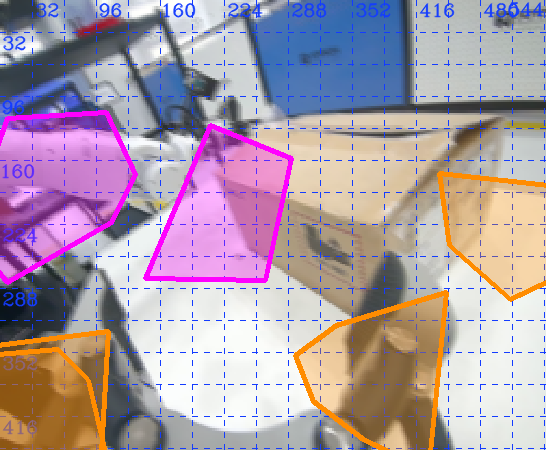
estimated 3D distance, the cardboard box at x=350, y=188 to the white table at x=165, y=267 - 43.3 cm
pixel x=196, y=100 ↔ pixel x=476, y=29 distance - 217.1 cm
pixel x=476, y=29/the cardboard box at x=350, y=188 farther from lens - Pixel x=476, y=29
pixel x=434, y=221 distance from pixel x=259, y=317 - 25.4 cm
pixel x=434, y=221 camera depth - 28.9 cm
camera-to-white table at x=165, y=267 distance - 54.7 cm
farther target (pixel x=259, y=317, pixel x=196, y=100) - Pixel x=196, y=100
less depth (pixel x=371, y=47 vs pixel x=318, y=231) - Pixel x=318, y=231
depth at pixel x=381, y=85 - 232.9 cm
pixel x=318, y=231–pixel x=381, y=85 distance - 247.1 cm
